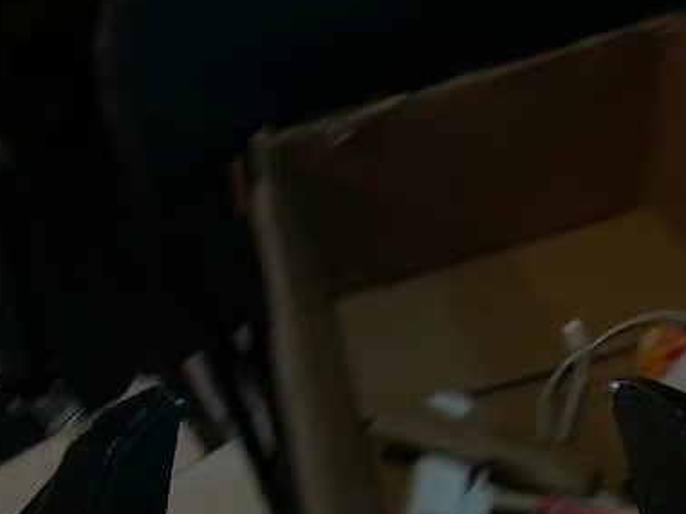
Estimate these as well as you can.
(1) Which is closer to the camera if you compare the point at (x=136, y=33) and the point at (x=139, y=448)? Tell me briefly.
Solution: The point at (x=139, y=448) is closest.
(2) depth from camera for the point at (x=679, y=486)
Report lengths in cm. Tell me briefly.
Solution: About 9.0 centimeters.
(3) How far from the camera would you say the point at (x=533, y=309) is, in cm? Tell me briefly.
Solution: Depth: 57.1 centimeters.
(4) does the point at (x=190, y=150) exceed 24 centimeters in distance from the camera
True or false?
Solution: True.
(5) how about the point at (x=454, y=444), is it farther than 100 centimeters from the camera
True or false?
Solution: False.
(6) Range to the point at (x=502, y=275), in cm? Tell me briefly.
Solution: Estimated at 60.4 centimeters.
